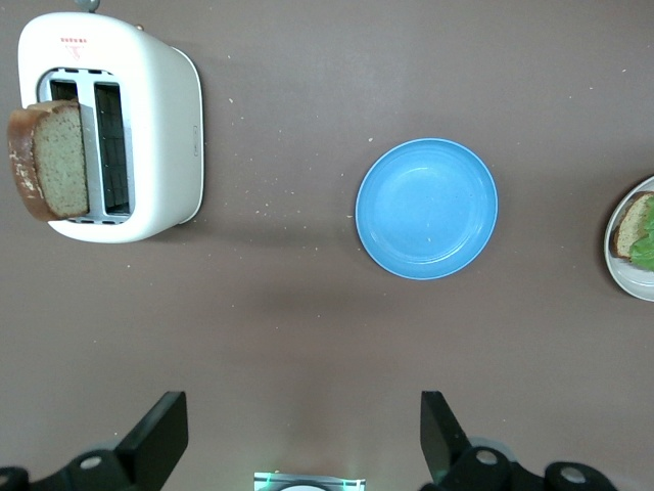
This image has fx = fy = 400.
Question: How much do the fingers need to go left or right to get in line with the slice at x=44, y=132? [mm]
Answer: left: 236 mm

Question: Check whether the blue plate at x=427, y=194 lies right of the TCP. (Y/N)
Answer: Y

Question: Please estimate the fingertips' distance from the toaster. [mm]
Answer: 355 mm

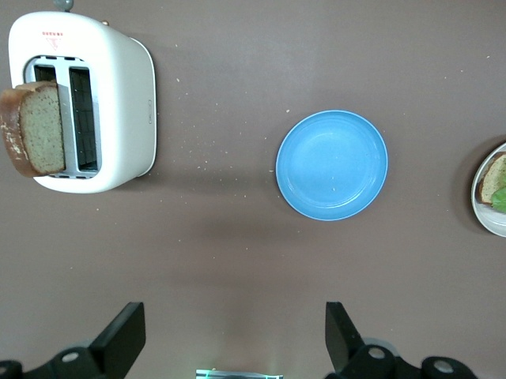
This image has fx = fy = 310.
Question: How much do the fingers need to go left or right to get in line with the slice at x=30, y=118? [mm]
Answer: left: 236 mm

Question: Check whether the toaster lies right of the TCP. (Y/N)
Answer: N

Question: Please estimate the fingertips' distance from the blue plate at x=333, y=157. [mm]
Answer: 434 mm

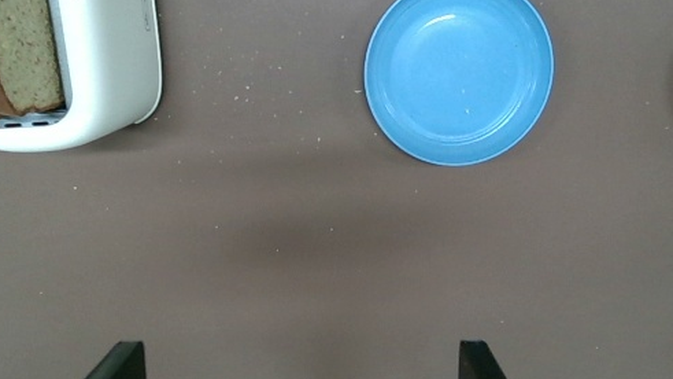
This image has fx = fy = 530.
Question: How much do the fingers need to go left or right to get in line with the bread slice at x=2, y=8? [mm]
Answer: left: 215 mm

